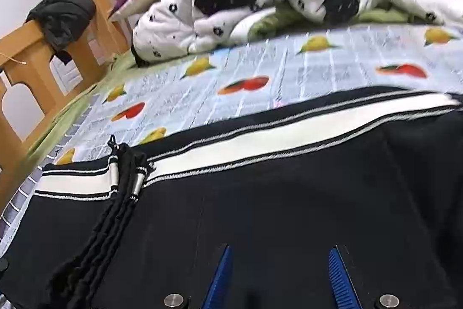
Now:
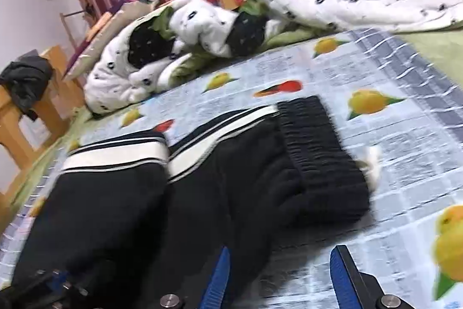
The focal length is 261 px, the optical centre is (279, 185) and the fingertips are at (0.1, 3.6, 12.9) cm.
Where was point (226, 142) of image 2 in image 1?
[397, 123]
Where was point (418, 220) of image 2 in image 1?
out of view
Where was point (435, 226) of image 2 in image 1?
out of view
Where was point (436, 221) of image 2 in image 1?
out of view
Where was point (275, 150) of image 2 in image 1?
out of view
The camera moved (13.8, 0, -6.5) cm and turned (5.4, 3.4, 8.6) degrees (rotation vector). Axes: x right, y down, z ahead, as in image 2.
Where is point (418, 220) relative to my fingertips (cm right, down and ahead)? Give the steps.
Match in image 1: out of view, so can't triangulate
Estimated depth ≈ 18.0 cm
Right of the camera ≈ 10.7 cm
Down from the camera ≈ 2.7 cm
Offset = (right, down, depth) − fingertips = (10.7, 2.7, 18.0) − (0.1, 3.6, 12.9) = (10.6, -0.9, 5.1) cm
If I closed now, would that point be between the fingertips? no
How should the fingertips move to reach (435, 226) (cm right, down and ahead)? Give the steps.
Match in image 1: out of view, so can't triangulate
Estimated depth ≈ 16.8 cm
Right of the camera ≈ 11.6 cm
Down from the camera ≈ 3.1 cm
Offset = (right, down, depth) − fingertips = (11.6, 3.1, 16.8) − (0.1, 3.6, 12.9) = (11.5, -0.5, 3.9) cm
If I closed now, would that point be between the fingertips? no
